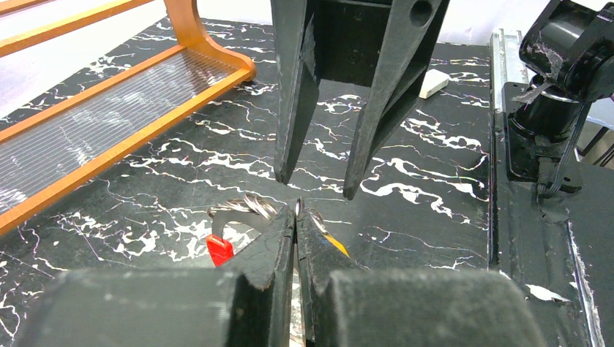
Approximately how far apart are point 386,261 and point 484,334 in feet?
0.919

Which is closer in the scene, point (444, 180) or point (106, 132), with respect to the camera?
point (444, 180)

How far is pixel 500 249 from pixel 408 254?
8.9 centimetres

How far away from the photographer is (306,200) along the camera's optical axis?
1.142 ft

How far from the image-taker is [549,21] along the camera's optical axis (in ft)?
1.044

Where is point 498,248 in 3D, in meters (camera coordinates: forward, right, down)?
(0.303, 0.183, 0.071)

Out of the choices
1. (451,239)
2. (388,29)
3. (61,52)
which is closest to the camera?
(388,29)

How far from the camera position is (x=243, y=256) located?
0.086 meters

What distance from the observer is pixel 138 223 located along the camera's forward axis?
0.335 m

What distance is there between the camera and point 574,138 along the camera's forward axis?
0.330 meters

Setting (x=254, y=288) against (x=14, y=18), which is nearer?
(x=254, y=288)

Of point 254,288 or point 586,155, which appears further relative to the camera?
point 586,155

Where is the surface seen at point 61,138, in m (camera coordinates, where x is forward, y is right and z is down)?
(0.434, -0.347, -0.050)

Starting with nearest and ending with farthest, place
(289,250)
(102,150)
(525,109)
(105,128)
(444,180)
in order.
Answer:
(289,250) → (444,180) → (525,109) → (102,150) → (105,128)

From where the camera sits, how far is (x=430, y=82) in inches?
18.53

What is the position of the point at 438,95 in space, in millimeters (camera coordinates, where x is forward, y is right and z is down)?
(473, 196, -116)

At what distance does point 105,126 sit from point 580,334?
580 millimetres

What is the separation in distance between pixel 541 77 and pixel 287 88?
14.06 inches

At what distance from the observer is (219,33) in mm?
661

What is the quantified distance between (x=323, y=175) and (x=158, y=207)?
191 mm

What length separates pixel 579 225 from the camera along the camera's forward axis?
0.311 m

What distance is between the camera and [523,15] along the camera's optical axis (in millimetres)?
578

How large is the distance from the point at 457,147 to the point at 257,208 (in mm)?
322
